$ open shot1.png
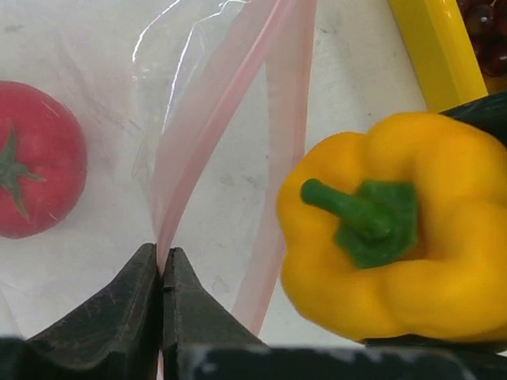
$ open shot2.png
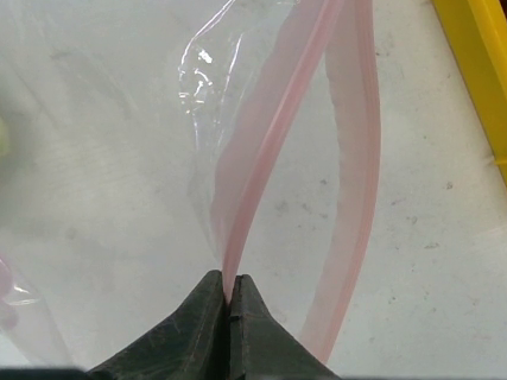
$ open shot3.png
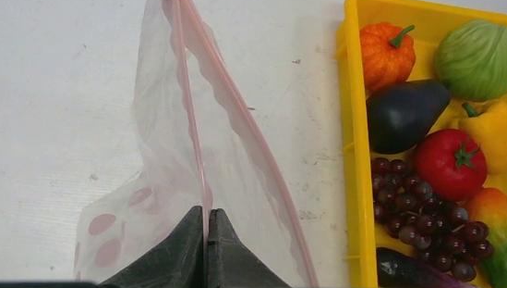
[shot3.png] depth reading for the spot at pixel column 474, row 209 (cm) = 46.1
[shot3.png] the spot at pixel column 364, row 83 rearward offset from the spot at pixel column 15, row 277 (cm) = 13.6
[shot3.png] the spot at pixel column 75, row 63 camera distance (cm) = 43.9
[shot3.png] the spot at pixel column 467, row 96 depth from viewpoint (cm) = 51.7
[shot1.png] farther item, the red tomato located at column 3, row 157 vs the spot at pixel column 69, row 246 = spot at pixel column 69, row 246
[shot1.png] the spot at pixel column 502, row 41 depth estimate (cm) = 34.6
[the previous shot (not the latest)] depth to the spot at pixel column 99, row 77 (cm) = 32.4
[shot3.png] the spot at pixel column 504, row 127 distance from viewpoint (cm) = 47.9
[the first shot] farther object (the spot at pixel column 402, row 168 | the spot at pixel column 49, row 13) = spot at pixel column 49, row 13
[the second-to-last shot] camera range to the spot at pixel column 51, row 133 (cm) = 31.7
